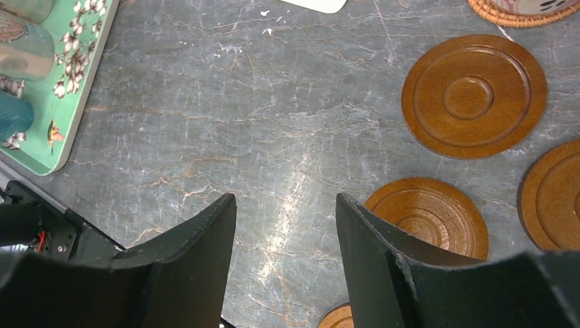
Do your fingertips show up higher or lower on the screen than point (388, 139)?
The fingertips are lower in the frame.
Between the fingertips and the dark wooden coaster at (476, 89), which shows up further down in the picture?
The fingertips are further down in the picture.
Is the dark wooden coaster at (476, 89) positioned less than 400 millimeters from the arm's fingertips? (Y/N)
Y
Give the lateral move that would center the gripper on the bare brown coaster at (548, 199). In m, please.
My estimate is 0.21 meters to the right.
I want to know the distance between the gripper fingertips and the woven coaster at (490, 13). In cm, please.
It measures 26 centimeters.
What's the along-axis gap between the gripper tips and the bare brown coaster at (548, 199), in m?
Estimated 0.04 meters.
